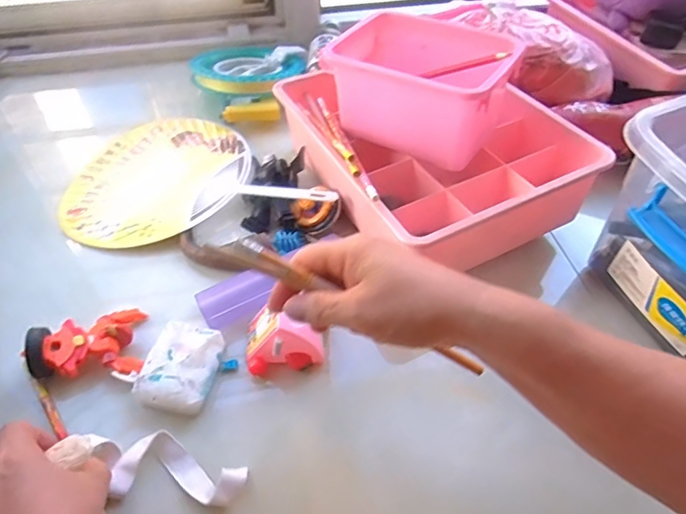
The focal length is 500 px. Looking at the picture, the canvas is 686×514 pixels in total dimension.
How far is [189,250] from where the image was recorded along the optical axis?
524 mm

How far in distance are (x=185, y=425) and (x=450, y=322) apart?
0.255m

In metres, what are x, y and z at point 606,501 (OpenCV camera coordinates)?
(0.203, 0.188, 0.371)

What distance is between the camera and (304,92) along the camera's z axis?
0.621 meters

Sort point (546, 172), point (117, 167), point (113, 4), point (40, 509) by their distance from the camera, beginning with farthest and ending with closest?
point (113, 4)
point (117, 167)
point (546, 172)
point (40, 509)

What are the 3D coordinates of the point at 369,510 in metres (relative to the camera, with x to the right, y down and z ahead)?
(0.020, 0.191, 0.368)

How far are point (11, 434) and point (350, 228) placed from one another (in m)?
0.355

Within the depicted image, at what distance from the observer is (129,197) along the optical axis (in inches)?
23.04

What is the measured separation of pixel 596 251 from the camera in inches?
20.11

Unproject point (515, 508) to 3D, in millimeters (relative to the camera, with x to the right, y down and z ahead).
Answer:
(134, 195, 375)

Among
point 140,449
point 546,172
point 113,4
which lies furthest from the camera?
point 113,4

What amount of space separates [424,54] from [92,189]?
1.350 feet

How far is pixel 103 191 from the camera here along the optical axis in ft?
1.955

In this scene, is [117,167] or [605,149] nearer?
[605,149]

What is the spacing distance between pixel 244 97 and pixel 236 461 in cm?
47.5

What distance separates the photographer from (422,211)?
1.667 feet

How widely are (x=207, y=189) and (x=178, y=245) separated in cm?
8.5

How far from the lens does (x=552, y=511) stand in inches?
14.72

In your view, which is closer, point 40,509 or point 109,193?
point 40,509

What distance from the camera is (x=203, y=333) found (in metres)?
0.447

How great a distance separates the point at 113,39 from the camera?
0.814m

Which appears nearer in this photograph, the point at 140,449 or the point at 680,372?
the point at 680,372

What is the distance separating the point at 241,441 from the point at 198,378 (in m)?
0.063
